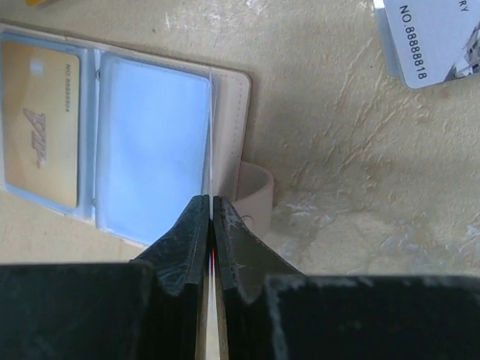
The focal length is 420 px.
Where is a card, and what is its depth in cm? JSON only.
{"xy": [38, 69], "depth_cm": 21.7}
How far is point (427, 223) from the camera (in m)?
0.16
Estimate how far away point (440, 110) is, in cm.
15.2
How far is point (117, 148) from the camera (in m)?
0.21
